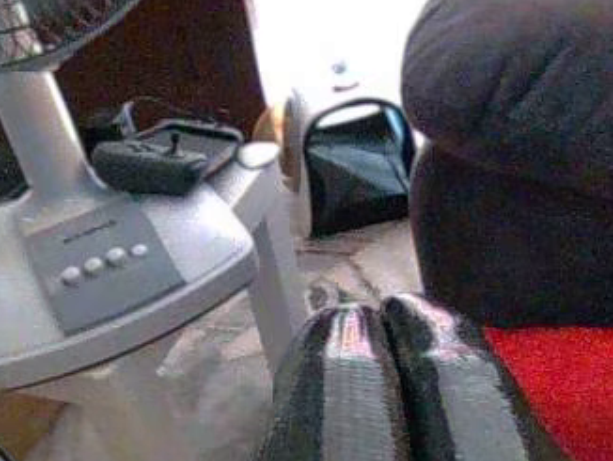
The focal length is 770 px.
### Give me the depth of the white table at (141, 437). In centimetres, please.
I'd say 62.1 centimetres.

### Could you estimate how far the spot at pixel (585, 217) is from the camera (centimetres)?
Approximately 44.3 centimetres.

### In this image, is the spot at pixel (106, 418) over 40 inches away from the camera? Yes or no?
no

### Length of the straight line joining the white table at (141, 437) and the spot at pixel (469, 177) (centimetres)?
Around 34.8 centimetres.

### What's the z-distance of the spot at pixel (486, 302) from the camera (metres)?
Its depth is about 0.534 metres.

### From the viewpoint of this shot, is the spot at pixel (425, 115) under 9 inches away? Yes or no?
no

